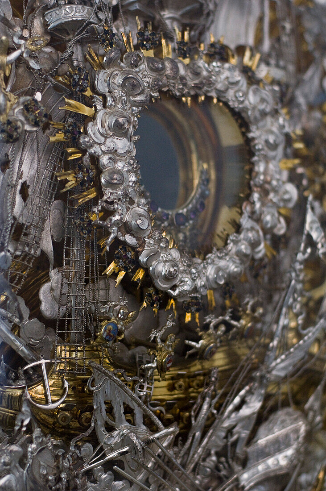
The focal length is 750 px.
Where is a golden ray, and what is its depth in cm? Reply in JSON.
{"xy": [78, 107], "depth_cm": 80.7}
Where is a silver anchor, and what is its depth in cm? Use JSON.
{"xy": [46, 387], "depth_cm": 78.9}
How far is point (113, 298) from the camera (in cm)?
82.7
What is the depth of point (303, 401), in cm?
100.8
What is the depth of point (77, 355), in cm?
80.7
